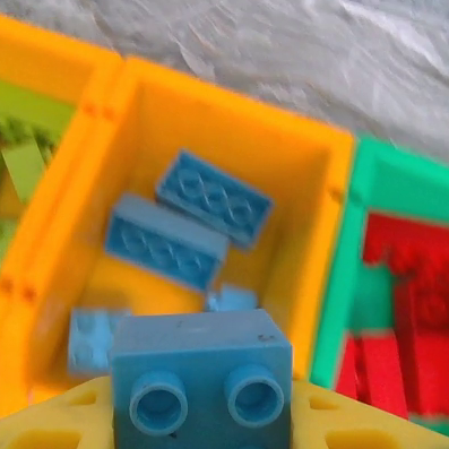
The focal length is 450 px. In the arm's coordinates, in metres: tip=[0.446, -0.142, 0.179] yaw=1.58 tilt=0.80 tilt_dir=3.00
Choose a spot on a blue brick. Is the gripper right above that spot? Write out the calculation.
Blue brick: at (203, 404)
Where the gripper would land: (202, 408)
Error right in the image ~ -0.004 m
Error up in the image ~ 0.001 m
Image right, in the arm's axes = (cos(yaw), sin(yaw)) = (cos(1.58), sin(1.58)) = (-0.009, 1.000)
Image up, in the arm's axes = (-sin(yaw), cos(yaw)) = (-1.000, -0.009)
Move = error right * image right + error up * image up = -0.004 * (-0.009, 1.000) + 0.001 * (-1.000, -0.009) = (-0.001, -0.004) m
Goal = tip + move = (0.446, -0.142) + (-0.001, -0.004) = (0.445, -0.146) m
Distance to move = sqrt((-0.001)**2 + (-0.004)**2) = 0.004 m
Lined up (within 0.02 m)? 0.004 < 0.02, so yes
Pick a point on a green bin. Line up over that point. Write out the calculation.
Green bin: at (446, 187)
Where the gripper would land: (202, 408)
Error right in the image ~ 0.134 m
Error up in the image ~ 0.100 m
Image right, in the arm's axes = (cos(yaw), sin(yaw)) = (cos(1.58), sin(1.58)) = (-0.009, 1.000)
Image up, in the arm's axes = (-sin(yaw), cos(yaw)) = (-1.000, -0.009)
Move = error right * image right + error up * image up = 0.134 * (-0.009, 1.000) + 0.100 * (-1.000, -0.009) = (-0.101, 0.133) m
Goal = tip + move = (0.446, -0.142) + (-0.101, 0.133) = (0.345, -0.009) m
Distance to move = sqrt((-0.101)**2 + 0.133**2) = 0.167 m
Lined up already (within 0.02 m)? 0.167 >= 0.02, so no
